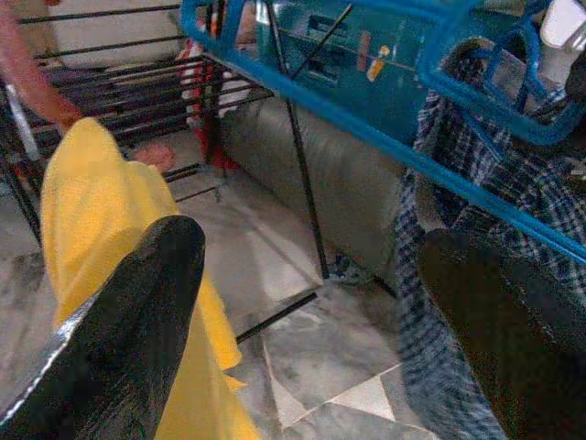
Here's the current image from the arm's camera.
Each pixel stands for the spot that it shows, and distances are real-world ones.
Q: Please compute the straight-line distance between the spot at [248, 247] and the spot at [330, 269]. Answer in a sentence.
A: Between the spot at [248, 247] and the spot at [330, 269], the distance is 262mm.
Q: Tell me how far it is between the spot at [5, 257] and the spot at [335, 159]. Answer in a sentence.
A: As the crow flies, the spot at [5, 257] to the spot at [335, 159] is 1002mm.
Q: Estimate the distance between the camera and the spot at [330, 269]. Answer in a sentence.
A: Along the camera's viewing axis, the spot at [330, 269] is 1042mm out.
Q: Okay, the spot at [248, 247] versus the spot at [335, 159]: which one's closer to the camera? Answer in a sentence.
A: The spot at [248, 247] and the spot at [335, 159] differ in depth, and the closer of them is the spot at [335, 159].
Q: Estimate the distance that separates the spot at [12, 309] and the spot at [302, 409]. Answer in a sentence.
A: The distance of the spot at [12, 309] from the spot at [302, 409] is about 782mm.
